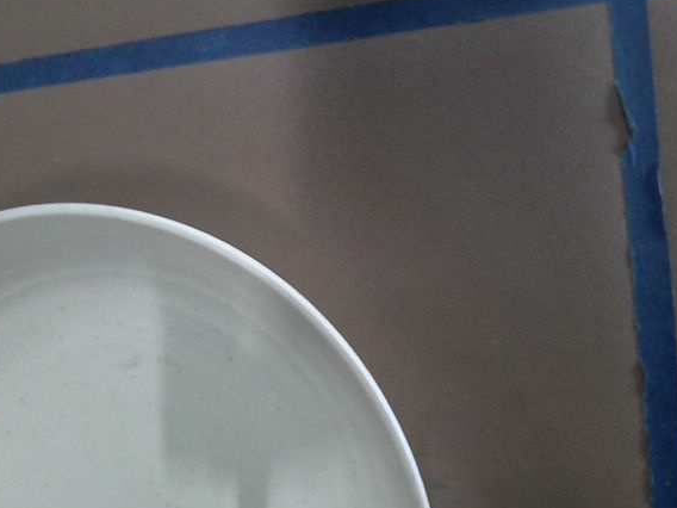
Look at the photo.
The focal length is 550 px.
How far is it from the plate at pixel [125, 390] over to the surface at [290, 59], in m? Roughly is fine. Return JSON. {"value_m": 0.11}
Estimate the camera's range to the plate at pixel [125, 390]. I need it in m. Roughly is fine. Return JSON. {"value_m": 0.17}
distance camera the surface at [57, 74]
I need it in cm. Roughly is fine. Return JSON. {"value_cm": 18}
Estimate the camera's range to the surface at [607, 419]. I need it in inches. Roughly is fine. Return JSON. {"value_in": 6}
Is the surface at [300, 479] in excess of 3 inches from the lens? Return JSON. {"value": true}
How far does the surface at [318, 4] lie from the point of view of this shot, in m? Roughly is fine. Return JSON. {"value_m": 0.17}
